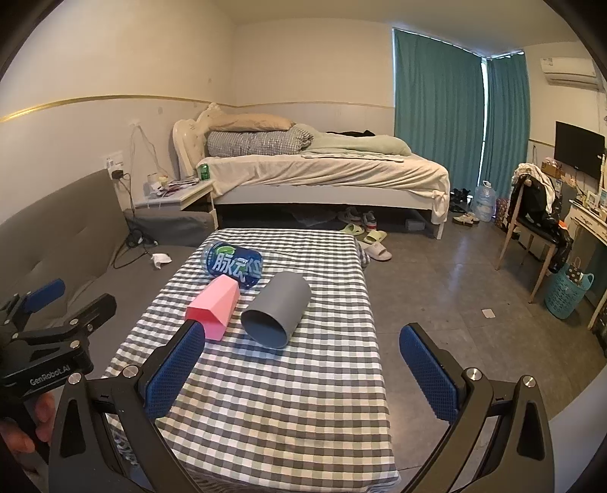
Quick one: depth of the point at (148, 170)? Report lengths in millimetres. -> The point at (148, 170) sits about 1282 millimetres away.
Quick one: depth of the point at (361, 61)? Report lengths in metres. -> About 2.228 metres.
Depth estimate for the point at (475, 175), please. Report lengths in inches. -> Roughly 110.1 inches from the viewpoint.
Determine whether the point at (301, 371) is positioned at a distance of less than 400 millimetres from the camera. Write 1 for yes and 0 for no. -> 1
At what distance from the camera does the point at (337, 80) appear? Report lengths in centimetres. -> Looks like 240.8 centimetres.
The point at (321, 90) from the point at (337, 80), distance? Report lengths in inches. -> Best guess: 10.0 inches.
